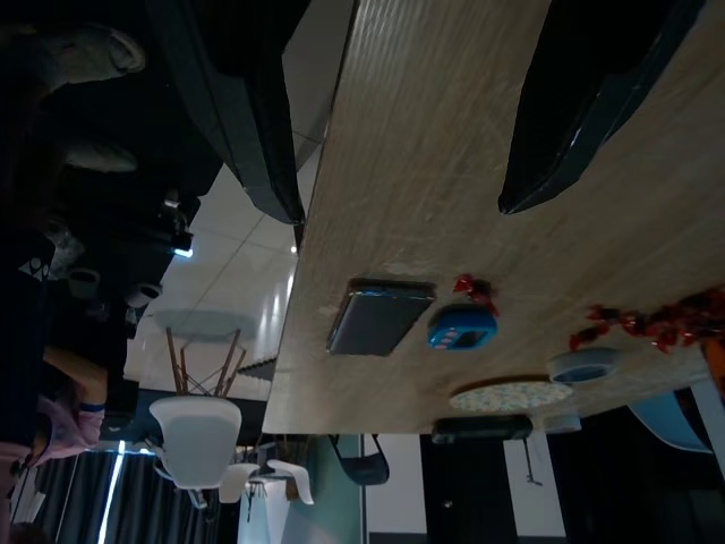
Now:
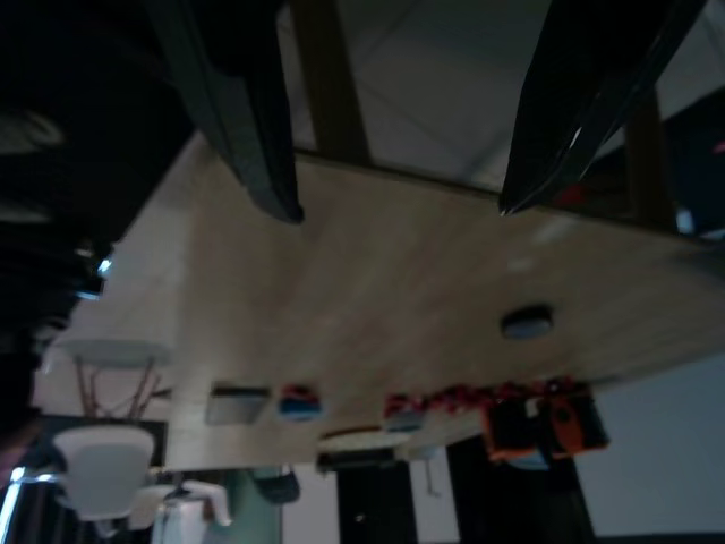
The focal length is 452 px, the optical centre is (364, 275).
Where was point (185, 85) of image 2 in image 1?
on the gripper
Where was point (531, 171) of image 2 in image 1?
on the gripper
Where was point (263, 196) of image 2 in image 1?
on the gripper
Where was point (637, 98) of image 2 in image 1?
on the gripper
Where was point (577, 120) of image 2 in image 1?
on the gripper
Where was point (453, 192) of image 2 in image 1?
out of view
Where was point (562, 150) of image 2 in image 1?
on the gripper
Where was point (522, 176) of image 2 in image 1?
on the gripper
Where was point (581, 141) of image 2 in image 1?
on the gripper
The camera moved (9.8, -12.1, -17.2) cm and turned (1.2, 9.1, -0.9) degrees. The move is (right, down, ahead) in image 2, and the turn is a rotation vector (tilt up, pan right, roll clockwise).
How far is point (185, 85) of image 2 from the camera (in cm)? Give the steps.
Same point in image 1: it moves with the camera, so can't triangulate
Estimated depth ≈ 6.5 cm
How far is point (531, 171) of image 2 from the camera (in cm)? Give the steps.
Same point in image 1: it moves with the camera, so can't triangulate
Estimated depth ≈ 9.1 cm
